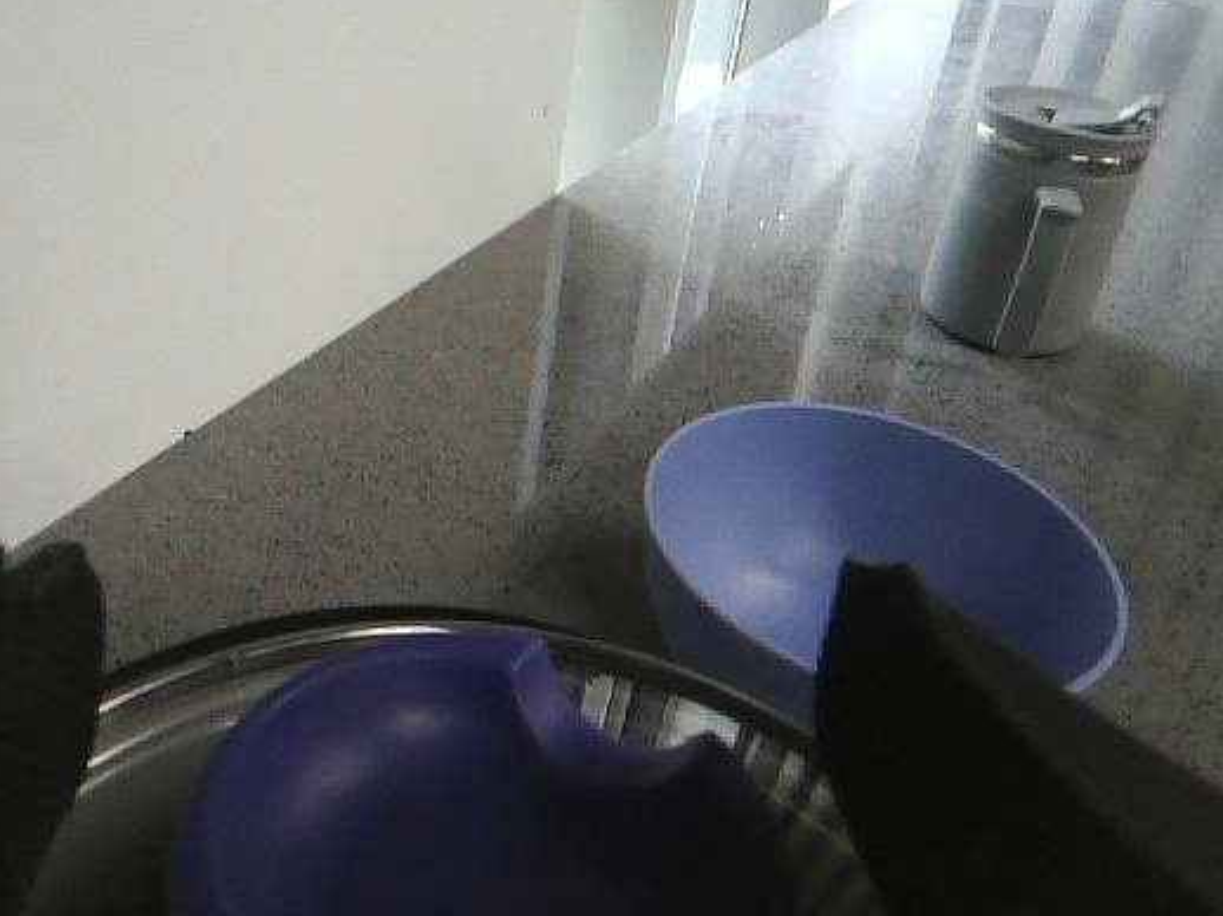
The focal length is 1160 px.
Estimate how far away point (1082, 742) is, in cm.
7.8
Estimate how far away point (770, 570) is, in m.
0.429
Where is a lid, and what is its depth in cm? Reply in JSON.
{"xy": [1030, 114], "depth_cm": 60.1}
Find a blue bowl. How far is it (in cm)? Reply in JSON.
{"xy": [768, 492], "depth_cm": 43.2}
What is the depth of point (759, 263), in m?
0.698
